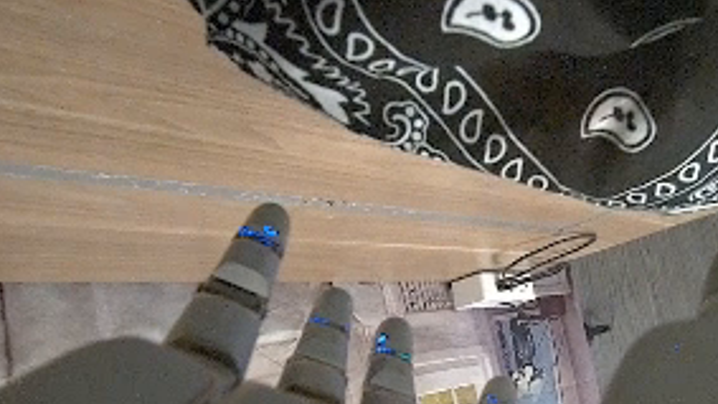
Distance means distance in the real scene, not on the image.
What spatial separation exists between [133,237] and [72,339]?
0.155 meters

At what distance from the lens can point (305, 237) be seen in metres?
0.604

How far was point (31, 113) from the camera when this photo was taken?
334 millimetres

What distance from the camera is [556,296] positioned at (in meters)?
1.064

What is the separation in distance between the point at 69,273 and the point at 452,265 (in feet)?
1.539

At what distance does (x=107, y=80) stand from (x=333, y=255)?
40.4 cm

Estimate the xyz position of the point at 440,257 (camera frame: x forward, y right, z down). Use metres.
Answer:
(0.785, 0.117, 0.073)

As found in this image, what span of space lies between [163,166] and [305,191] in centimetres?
11.1

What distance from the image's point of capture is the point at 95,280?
25.09 inches

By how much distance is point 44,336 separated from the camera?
0.605m

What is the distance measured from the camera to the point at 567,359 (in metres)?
1.029

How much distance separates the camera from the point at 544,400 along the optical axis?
39.01 inches

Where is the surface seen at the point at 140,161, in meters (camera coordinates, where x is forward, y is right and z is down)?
(0.398, -0.132, -0.020)

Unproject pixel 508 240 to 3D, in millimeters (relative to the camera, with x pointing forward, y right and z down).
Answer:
(749, 206, 47)

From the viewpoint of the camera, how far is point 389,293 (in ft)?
2.817

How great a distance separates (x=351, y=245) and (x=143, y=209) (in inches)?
9.41

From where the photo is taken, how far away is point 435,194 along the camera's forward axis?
1.735 feet

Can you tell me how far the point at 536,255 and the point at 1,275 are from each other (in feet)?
2.181
